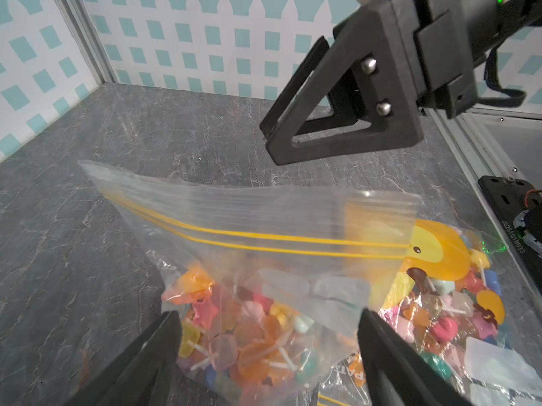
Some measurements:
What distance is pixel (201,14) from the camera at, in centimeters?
42.2 centimeters.

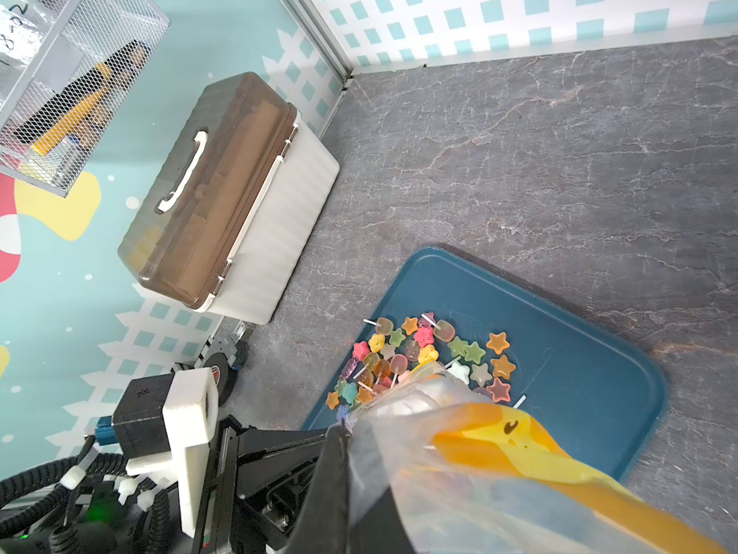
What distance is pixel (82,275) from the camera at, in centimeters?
50.1 centimeters.

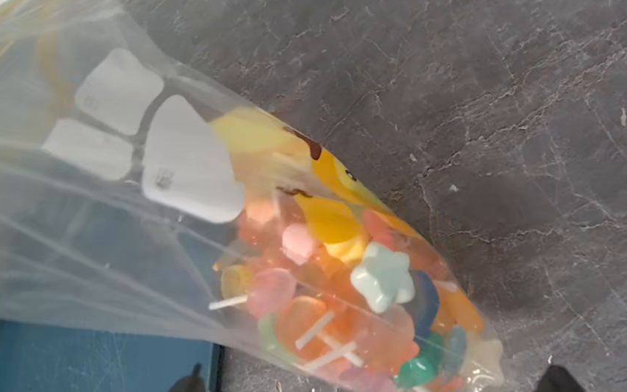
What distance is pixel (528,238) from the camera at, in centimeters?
23.0 centimeters.

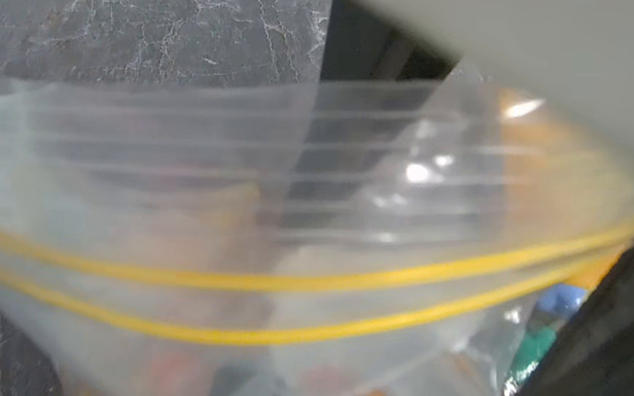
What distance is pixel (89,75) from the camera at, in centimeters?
24.5 centimeters.

